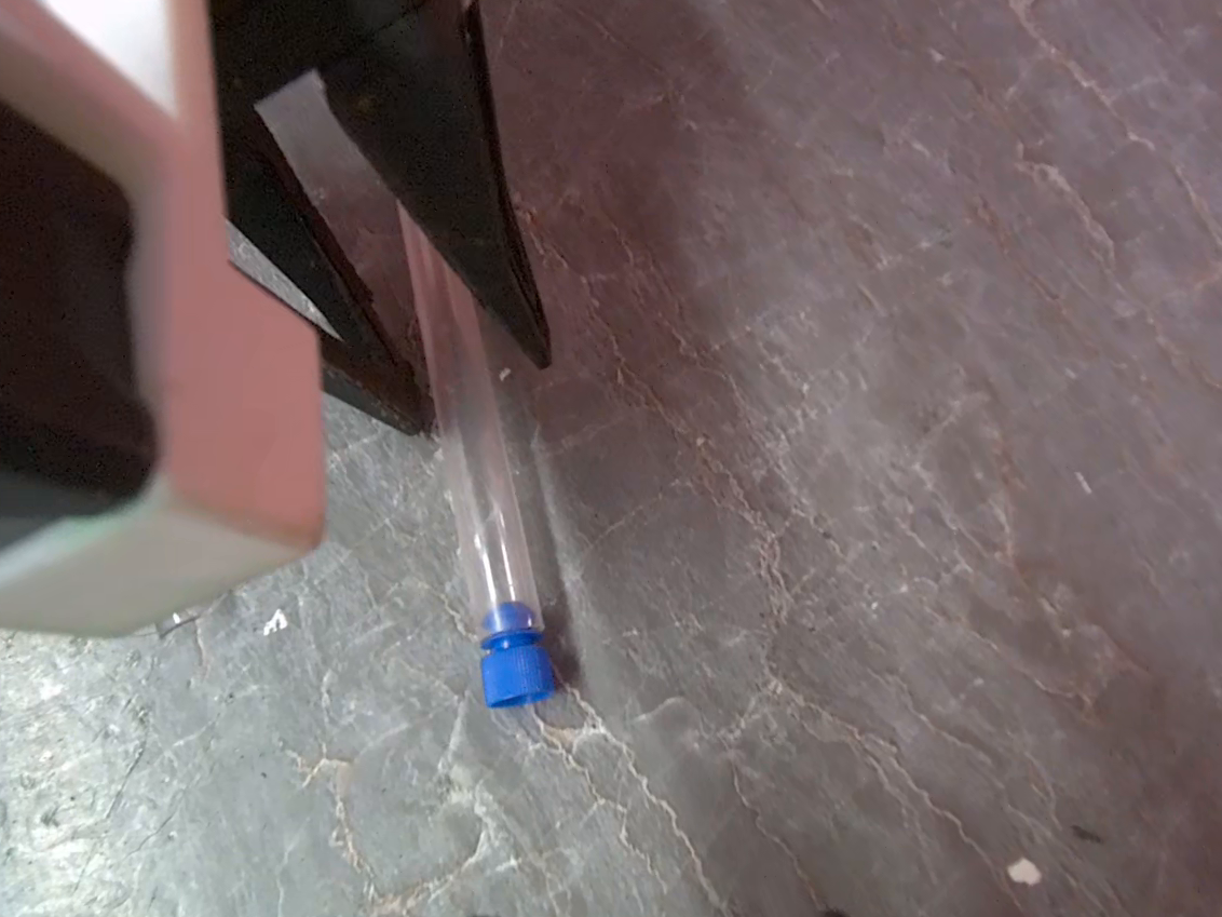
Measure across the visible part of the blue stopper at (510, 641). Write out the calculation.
Actual size ~ 2.2 cm
Edge pixels: (503, 604), (523, 704)
Apparent size = sqrt((523 - 503)**2 + (704 - 604)**2) = 102 px
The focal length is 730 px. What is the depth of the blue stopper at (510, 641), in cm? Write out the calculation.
Distance = focal length * actual size / apparent size = 730 * 2.2 / 102 = 15.7 cm
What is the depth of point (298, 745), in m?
0.164
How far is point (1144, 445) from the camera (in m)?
0.211
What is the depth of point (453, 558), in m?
0.180
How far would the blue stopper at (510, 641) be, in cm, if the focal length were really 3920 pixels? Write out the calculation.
Distance = focal length * actual size / apparent size = 3920 * 2.2 / 102 = 84.5 cm
